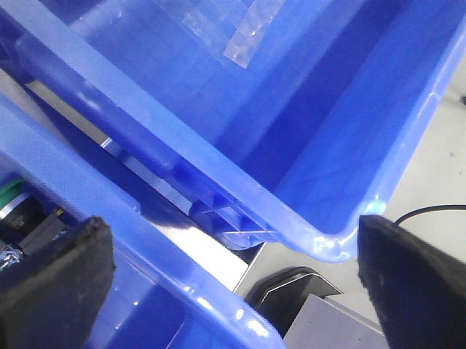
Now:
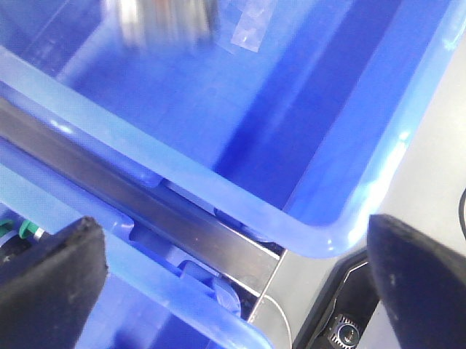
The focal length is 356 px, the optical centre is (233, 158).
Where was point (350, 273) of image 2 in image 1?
[269, 292]
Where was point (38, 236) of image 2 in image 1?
[2, 217]
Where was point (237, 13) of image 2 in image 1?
[231, 28]
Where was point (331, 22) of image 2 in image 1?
[312, 57]
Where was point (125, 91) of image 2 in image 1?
hidden
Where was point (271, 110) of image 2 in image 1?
[253, 125]
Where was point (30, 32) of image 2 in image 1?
out of view
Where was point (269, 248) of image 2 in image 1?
[239, 256]
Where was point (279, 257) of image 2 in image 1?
[248, 265]
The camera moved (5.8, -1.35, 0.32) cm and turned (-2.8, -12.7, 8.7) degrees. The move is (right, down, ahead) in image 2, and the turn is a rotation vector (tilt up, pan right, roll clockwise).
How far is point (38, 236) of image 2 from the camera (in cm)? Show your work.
In image 1: (2, 217)
Lens distortion: small
With the camera's turn undone = (2, 217) rotated by (2.8, 12.7, -8.7) degrees = (111, 219)
Parallax in x = 111 − 38 = 73 px
Pixels from centre = 111 − 233 = -122 px
Depth = (focal length × move right − pixels from centre × move ahead) ÷ parallax = (356 × 5.8 − (-122) × 0.32) ÷ 73 = (2064.8 − (-39.04)) ÷ 73 = 2103.84 ÷ 73 = 28.8 cm
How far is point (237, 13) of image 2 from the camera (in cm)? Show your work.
In image 1: (231, 28)
Lens distortion: small
With the camera's turn undone = (231, 28) rotated by (2.8, 12.7, -8.7) degrees = (290, 1)
Parallax in x = 290 − 237 = 53 px
Pixels from centre = 290 − 233 = 57 px
Depth = (focal length × move right − pixels from centre × move ahead) ÷ parallax = (356 × 5.8 − 57 × 0.32) ÷ 53 = (2064.8 − 18.24) ÷ 53 = 2046.56 ÷ 53 = 38.6 cm
